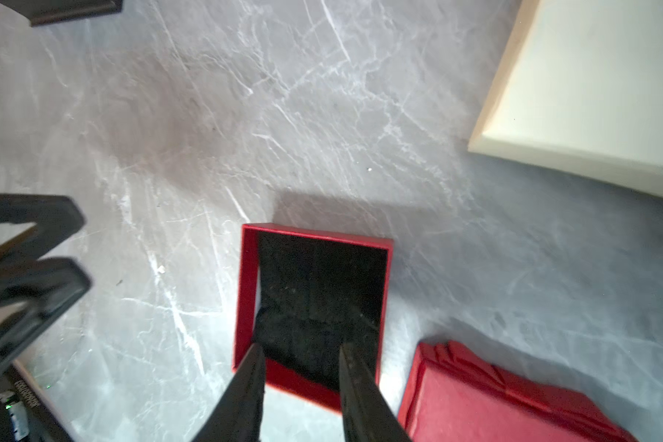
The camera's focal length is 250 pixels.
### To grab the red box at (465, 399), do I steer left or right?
right

